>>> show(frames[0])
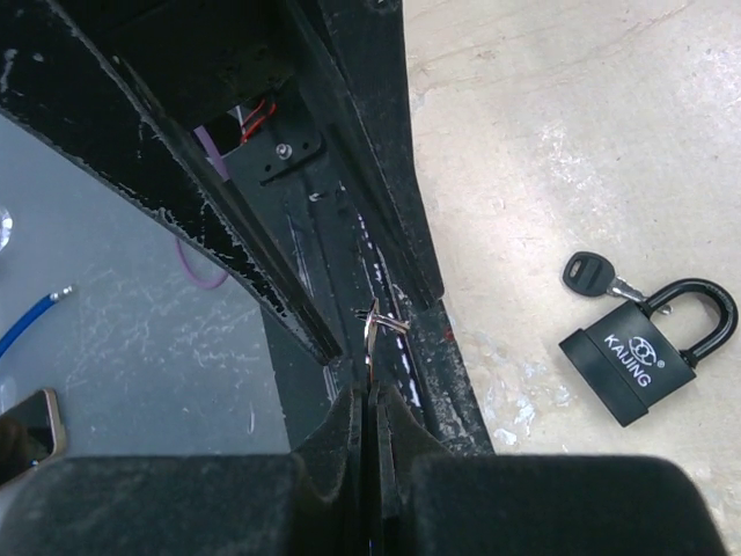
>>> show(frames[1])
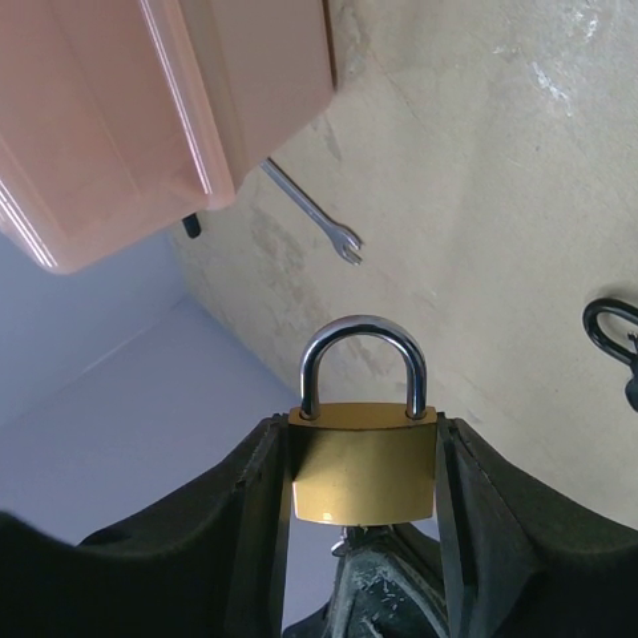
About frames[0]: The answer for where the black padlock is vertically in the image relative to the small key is down.
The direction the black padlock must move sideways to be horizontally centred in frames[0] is left.
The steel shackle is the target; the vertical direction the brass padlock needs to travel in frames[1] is up.
